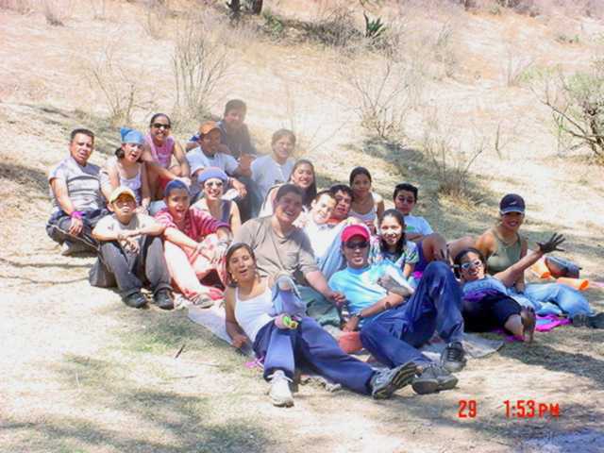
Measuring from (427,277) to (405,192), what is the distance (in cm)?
136

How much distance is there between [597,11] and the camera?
87.4 ft

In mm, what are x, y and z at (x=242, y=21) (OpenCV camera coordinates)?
(-1120, -3838, 15352)

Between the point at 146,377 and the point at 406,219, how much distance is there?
8.13ft

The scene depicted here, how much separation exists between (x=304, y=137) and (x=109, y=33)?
4451mm

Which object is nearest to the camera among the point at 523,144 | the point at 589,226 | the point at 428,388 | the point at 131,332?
the point at 428,388

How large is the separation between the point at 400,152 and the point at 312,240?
5119mm

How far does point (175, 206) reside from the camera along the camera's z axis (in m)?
5.51

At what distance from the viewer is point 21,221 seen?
22.0 ft

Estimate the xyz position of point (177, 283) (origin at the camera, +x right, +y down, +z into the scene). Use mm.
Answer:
(-821, 378, 5434)

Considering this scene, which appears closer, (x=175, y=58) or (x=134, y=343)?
(x=134, y=343)

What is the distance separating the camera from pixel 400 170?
9.82 m

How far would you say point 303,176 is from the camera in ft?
19.3

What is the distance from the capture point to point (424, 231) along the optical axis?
5973 mm

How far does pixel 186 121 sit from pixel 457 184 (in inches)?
129

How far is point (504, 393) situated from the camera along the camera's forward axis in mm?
3961

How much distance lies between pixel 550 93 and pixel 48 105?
7.53m

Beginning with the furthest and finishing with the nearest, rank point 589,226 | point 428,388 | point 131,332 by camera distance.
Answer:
point 589,226, point 131,332, point 428,388

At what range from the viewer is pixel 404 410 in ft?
12.6

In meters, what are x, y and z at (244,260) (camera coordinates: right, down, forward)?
(-0.31, 0.18, 4.45)

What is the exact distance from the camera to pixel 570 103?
1070 cm

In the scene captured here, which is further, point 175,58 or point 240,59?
point 240,59
